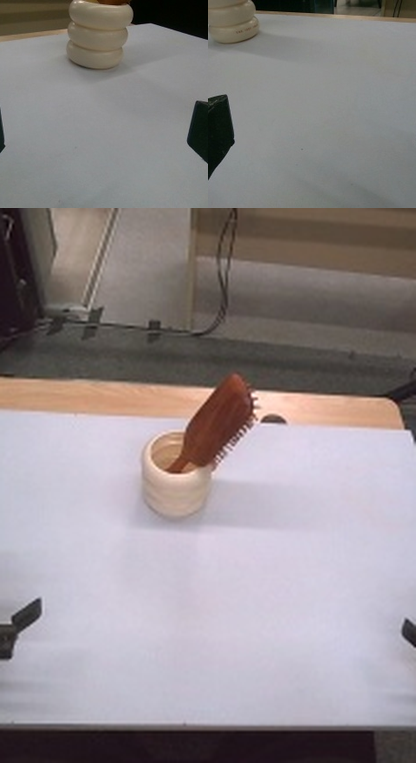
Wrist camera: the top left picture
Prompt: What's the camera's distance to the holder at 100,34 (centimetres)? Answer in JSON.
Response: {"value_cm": 29.1}

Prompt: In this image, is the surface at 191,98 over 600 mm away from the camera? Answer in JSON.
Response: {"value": false}

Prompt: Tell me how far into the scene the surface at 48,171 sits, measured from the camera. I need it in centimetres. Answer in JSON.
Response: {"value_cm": 15.6}

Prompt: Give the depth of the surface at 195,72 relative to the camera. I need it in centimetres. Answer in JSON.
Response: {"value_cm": 38.8}

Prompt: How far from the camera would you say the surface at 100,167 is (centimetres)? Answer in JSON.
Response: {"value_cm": 17.0}

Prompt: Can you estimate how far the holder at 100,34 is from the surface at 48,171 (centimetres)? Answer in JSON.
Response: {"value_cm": 21.7}

